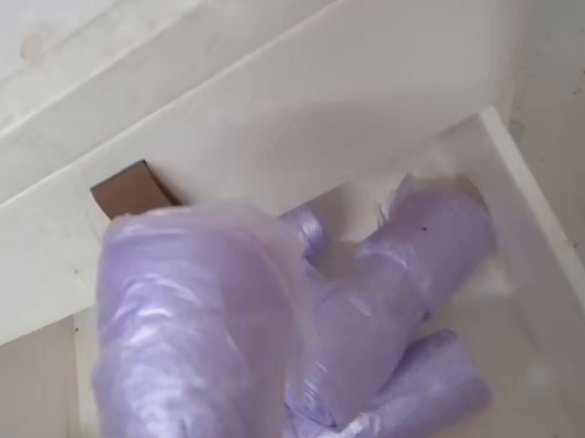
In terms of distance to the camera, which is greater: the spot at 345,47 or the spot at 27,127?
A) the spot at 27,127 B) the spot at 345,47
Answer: B
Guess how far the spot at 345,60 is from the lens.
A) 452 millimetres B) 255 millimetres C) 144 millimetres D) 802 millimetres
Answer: C
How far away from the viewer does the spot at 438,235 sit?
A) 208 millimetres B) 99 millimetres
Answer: A
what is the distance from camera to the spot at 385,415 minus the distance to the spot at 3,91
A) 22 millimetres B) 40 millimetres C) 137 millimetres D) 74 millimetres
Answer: D
